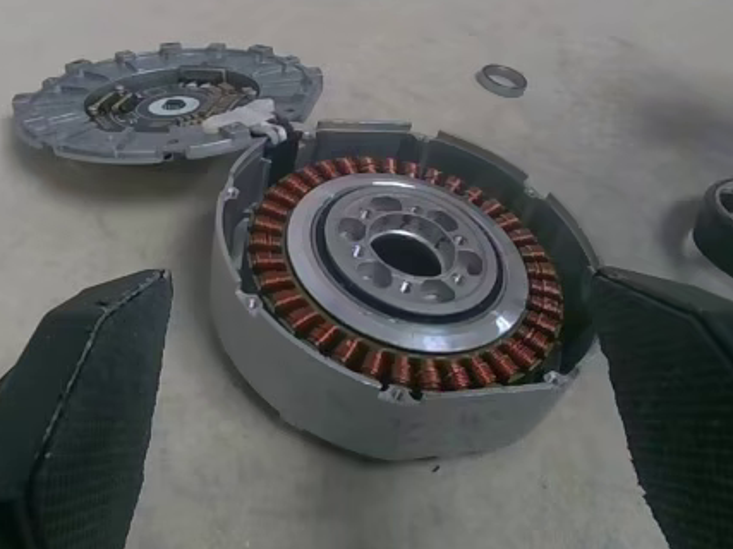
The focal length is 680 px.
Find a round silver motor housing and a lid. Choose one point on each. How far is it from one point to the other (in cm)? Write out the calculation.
Round silver motor housing: at (375, 421), depth ≈ 11.2 cm
Lid: at (194, 103), depth ≈ 17.3 cm
Gap in the image plane ≈ 7.6 cm
Depth gap = 17.3 - 11.2 = 6.1 cm
Total distance = √(gap in the image plane² + depth gap²) = √(7.6² + 6.1²) = 9.7 cm
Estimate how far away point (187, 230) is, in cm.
15.8
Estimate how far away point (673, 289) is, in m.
0.083
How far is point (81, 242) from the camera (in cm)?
15.0
